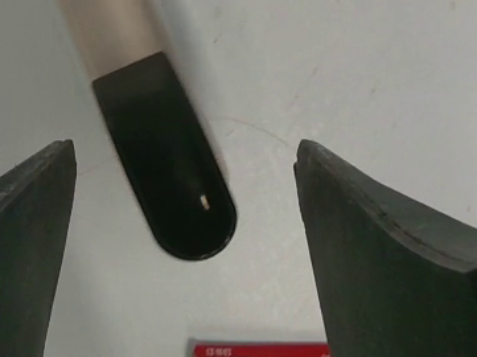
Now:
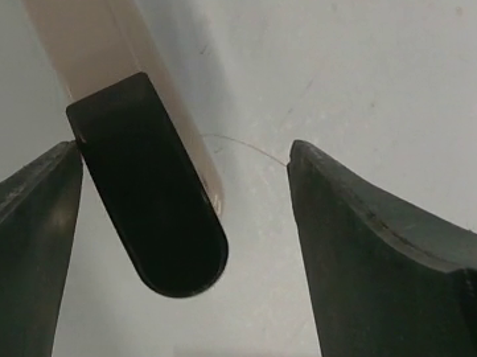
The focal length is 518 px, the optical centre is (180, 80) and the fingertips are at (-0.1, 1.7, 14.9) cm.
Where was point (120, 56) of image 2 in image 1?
[143, 36]
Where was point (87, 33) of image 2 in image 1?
[113, 15]
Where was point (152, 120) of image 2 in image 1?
[170, 98]
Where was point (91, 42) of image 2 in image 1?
[116, 23]
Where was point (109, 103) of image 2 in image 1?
[131, 80]
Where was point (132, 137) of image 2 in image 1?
[153, 111]
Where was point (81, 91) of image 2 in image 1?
[106, 67]
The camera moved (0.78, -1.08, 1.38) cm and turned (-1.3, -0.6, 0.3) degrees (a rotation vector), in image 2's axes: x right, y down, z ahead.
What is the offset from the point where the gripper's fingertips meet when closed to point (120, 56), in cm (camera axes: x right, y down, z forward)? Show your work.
In image 1: (143, 36)
Lens distortion: small
Without the rotation = (143, 36) rotated by (1.3, 0.6, -0.3) degrees = (148, 24)
Shift in y = 24 - 56 = -32 px
Pixels from centre = 24 - 80 = -56 px
Depth = (focal length × move down - pixels from centre × move ahead) / shift = (518 × (-1.08) - (-56) × 1.38) / (-32) = (-559.44 - (-77.28)) / (-32) = -482.16 / (-32) = 15.1 cm
Right of the camera = (x - centre x) × depth / focal length = (120 - 180) × 15.1 / 518 = -1.7 cm
Down from the camera = (y - centre y) × depth / focal length = (56 - 80) × 15.1 / 518 = -0.7 cm
Offset = (right, down, depth) - fingertips = (-1.7, -0.7, 15.1) - (-0.1, 1.7, 14.9) = (-1.6, -2.4, 0.2) cm
If I closed now, would that point be between the fingertips? no
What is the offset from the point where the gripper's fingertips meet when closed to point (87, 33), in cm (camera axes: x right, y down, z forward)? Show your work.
In image 1: (113, 15)
Lens distortion: small
Without the rotation = (113, 15) rotated by (1.3, 0.6, -0.3) degrees = (118, 3)
Shift in x = 118 - 87 = 31 px
Pixels from centre = 118 - 180 = -62 px
Depth = (focal length × move right - pixels from centre × move ahead) / shift = (518 × 0.78 - (-62) × 1.38) / 31 = (404.04 - (-85.56)) / 31 = 489.6 / 31 = 15.8 cm
Right of the camera = (x - centre x) × depth / focal length = (87 - 180) × 15.8 / 518 = -2.8 cm
Down from the camera = (y - centre y) × depth / focal length = (33 - 80) × 15.8 / 518 = -1.4 cm
Offset = (right, down, depth) - fingertips = (-2.8, -1.4, 15.8) - (-0.1, 1.7, 14.9) = (-2.7, -3.1, 0.9) cm
If I closed now, would that point be between the fingertips? no
